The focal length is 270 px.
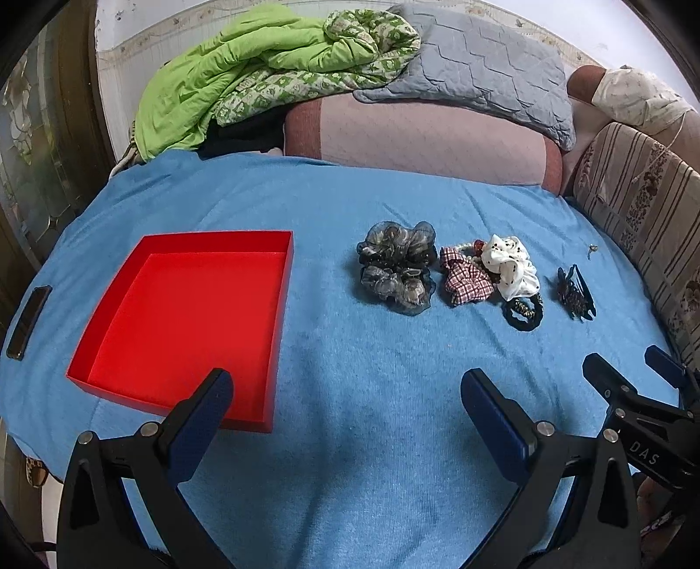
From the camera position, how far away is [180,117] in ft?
1.596

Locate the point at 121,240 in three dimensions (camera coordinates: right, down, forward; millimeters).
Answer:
(-404, -92, 346)

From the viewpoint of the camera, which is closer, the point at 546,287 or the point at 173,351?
the point at 173,351

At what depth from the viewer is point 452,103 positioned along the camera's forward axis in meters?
0.517

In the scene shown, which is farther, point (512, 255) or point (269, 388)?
point (512, 255)

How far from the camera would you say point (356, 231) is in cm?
39.0

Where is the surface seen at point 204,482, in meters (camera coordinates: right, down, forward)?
(-0.116, 0.153, 0.154)

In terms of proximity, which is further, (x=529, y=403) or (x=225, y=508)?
(x=529, y=403)

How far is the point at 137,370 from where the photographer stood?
20.5cm

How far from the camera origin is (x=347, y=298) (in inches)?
11.85

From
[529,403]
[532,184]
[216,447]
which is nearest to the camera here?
[216,447]

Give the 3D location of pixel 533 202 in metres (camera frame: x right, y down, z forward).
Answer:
(0.456, -0.222, 0.522)

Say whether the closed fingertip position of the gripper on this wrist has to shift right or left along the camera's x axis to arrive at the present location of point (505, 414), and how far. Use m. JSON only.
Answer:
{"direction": "right", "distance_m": 0.051}

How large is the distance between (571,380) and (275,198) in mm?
529

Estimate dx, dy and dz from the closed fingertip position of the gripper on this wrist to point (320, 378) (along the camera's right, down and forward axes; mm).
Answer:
(-24, 41, 101)

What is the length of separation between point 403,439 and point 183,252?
1.173 ft

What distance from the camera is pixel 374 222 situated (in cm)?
40.8

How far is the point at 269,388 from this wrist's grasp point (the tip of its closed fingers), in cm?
9.9

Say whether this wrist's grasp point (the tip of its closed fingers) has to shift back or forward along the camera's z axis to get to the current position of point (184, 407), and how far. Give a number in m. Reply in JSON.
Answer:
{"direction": "back", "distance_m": 0.057}

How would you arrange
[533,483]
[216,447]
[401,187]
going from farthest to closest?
[401,187], [216,447], [533,483]

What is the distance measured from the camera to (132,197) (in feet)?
1.444

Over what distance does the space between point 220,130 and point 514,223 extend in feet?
2.420

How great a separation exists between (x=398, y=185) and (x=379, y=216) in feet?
0.449

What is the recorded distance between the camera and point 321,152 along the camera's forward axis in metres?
0.585

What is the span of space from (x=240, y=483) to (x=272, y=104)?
0.715 metres

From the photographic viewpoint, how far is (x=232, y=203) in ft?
1.408

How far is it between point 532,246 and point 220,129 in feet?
2.538
